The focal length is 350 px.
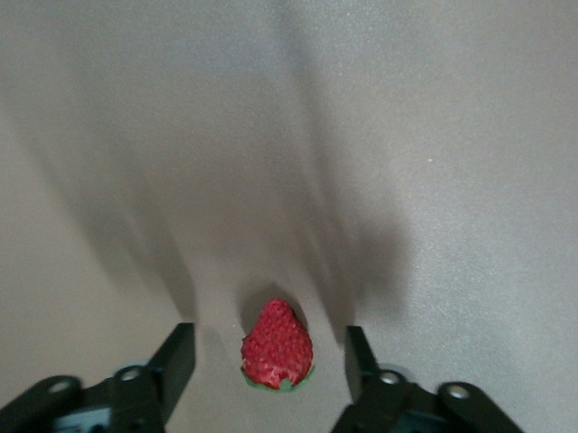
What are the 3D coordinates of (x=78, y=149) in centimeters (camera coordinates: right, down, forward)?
(-9.5, -3.2, 15.4)

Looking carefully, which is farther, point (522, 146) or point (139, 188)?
point (139, 188)

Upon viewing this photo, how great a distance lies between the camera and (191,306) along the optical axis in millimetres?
163

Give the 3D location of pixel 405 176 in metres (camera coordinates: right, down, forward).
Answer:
(0.044, -0.017, 0.136)

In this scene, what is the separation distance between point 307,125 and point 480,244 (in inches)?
3.25

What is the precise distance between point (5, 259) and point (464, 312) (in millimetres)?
217

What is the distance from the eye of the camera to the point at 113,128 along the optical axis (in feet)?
0.49

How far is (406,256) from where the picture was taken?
0.14 m

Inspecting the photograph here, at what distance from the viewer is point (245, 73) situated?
137 millimetres

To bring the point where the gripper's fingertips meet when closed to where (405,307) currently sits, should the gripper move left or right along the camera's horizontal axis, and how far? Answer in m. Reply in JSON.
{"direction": "right", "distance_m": 0.058}

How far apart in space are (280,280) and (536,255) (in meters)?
0.10

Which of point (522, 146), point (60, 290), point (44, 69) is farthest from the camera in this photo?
point (60, 290)

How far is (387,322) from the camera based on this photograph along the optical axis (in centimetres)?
15.0

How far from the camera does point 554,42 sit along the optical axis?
0.392 feet

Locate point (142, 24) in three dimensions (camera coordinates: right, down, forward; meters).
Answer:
(-0.060, -0.078, 0.139)

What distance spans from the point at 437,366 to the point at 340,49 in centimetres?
13.7

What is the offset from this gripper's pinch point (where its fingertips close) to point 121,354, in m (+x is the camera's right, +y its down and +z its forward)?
(-0.075, 0.005, 0.010)

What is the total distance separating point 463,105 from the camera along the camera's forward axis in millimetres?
128

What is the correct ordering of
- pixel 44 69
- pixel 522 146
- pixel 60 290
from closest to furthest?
pixel 522 146 < pixel 44 69 < pixel 60 290

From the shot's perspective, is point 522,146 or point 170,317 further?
point 170,317

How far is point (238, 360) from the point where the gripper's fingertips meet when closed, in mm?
15

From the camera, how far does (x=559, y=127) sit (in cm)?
12.4

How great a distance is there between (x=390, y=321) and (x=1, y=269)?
7.52 inches

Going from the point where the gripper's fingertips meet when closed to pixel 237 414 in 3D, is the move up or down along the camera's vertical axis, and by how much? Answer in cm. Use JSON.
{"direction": "down", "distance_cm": 3.4}

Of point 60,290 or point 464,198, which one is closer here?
point 464,198

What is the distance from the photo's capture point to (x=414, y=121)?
13.1 centimetres

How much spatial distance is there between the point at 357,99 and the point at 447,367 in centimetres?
11.8
